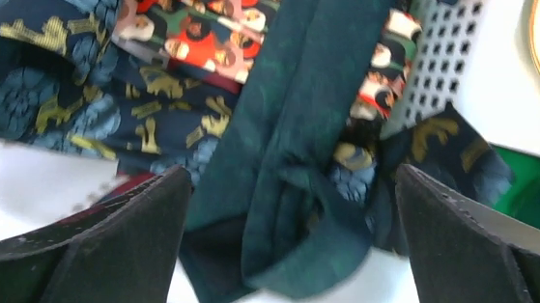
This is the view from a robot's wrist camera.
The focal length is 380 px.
[INFO] the teal fabric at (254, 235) camera range: 22.0 centimeters
[INFO] L/R of the teal fabric w.r.t. gripper: left
